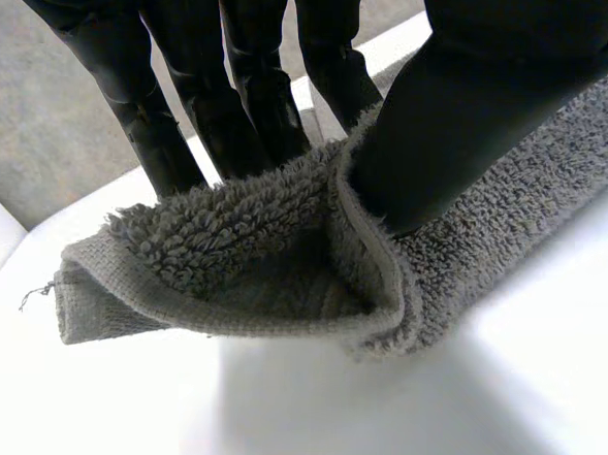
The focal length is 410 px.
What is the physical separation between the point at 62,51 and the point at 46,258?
31.2 cm

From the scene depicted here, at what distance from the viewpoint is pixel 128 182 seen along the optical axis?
25.42 inches

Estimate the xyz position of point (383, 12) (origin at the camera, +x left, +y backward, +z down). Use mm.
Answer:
(-142, -718, -384)

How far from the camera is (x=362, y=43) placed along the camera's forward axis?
725mm

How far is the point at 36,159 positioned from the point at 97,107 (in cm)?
12.6

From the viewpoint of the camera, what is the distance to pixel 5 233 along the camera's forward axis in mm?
610

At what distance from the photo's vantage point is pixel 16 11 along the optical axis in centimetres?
56.7

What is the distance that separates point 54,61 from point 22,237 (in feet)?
0.904

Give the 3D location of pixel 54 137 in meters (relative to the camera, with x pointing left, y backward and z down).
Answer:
(0.392, -0.639, -0.141)

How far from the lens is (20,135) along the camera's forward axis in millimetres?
624

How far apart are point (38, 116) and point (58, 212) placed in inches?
6.11

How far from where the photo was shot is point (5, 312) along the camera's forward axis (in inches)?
16.61

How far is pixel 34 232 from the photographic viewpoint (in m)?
0.646

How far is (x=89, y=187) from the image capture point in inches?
26.82

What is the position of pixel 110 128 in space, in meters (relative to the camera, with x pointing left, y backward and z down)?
(0.312, -0.657, -0.160)

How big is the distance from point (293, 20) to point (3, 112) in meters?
0.470

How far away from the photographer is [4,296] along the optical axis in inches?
18.13

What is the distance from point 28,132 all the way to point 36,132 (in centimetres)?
1.1
